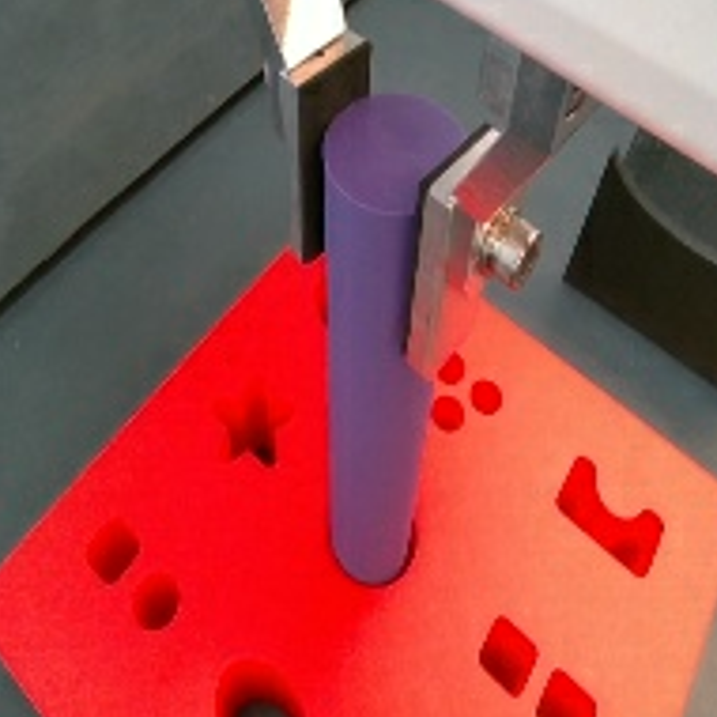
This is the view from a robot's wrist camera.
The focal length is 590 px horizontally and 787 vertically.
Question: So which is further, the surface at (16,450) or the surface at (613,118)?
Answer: The surface at (613,118).

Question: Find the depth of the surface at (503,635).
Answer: 23.3 centimeters.

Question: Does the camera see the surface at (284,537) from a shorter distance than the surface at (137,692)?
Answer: No.

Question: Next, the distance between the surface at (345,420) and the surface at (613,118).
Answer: 38.2 centimeters.

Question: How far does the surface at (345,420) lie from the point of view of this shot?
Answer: 17.6 centimeters.

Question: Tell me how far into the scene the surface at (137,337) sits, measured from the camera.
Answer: 33.9 centimeters.

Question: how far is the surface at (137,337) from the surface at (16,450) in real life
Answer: 7.8 centimeters.

